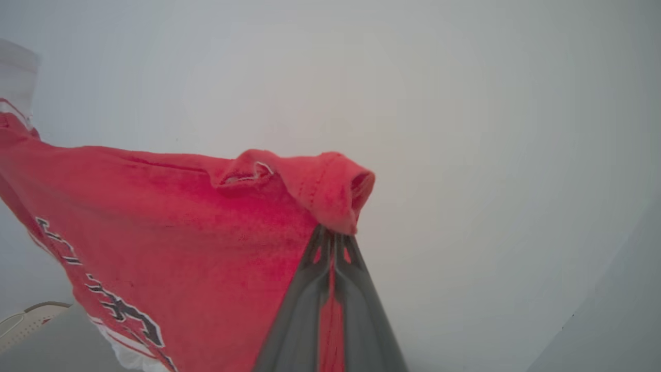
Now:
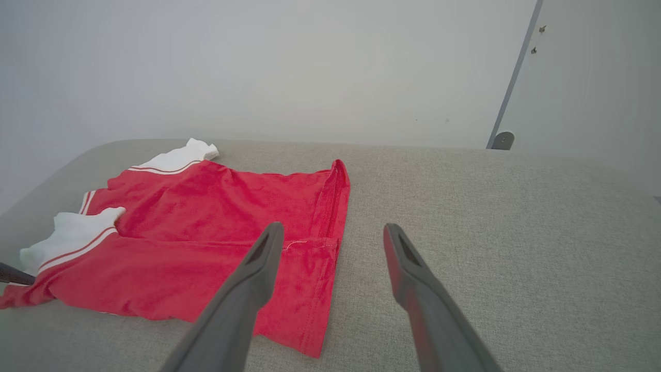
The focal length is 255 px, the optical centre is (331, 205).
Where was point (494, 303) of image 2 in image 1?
out of view
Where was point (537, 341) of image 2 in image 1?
out of view
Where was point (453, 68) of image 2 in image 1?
[520, 327]
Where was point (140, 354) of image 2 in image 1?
out of view
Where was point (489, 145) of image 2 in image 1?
out of view
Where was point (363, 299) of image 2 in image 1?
out of view
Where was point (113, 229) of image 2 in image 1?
out of view
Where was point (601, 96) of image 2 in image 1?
out of view
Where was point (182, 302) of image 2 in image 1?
out of view
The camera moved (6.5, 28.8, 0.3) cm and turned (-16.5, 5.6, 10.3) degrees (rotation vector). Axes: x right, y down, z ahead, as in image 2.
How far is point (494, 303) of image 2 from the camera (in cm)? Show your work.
Match in image 1: out of view, so can't triangulate
Estimated depth: about 23.2 cm
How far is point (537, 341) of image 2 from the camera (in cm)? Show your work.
Match in image 1: out of view, so can't triangulate
Estimated depth: about 20.8 cm
